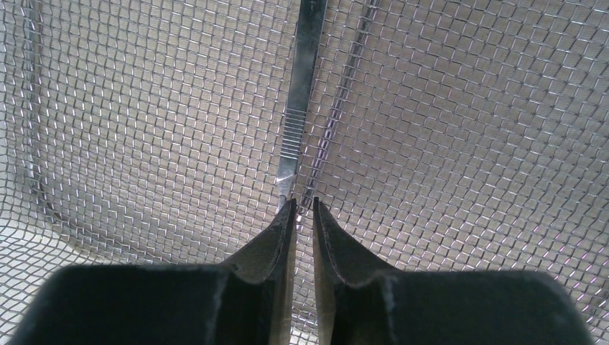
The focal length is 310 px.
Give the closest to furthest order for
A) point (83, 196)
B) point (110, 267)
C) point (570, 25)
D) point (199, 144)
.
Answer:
point (110, 267)
point (570, 25)
point (199, 144)
point (83, 196)

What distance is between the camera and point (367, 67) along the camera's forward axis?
14.0 cm

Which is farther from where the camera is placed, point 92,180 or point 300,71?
point 92,180

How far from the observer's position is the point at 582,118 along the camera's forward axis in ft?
0.436

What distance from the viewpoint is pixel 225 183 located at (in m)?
0.169

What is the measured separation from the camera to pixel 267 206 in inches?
6.63

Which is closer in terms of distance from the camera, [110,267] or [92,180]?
[110,267]

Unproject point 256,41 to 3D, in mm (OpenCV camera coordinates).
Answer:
(-24, -61, 144)

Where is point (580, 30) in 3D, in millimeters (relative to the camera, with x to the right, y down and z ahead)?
(110, -57, 124)

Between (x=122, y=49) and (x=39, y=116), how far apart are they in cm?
6.7

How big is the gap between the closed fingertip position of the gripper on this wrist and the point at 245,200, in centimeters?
3.8

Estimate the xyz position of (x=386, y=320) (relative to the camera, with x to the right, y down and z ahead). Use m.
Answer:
(0.008, 0.015, 0.032)

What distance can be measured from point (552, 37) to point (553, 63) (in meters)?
0.010

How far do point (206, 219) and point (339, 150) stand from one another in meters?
0.086

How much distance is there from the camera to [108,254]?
195 millimetres

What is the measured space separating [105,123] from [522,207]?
22.0 centimetres

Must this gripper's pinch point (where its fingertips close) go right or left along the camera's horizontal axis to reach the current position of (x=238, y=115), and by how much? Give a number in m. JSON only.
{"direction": "left", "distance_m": 0.033}

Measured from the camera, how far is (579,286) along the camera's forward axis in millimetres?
155

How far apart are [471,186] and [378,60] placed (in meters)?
0.075

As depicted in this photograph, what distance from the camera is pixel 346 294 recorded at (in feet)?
0.138

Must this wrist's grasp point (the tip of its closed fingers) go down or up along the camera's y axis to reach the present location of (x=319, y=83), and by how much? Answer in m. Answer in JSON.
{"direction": "up", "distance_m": 0.059}

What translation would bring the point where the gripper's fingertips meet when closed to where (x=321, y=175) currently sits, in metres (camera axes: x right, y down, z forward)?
(0.009, -0.015, 0.010)

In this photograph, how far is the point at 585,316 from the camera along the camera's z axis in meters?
0.159

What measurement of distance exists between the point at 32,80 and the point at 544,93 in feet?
0.837

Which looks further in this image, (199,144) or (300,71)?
(199,144)

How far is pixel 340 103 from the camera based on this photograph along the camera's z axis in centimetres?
14.8

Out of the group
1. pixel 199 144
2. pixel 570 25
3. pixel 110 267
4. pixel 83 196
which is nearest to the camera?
pixel 110 267
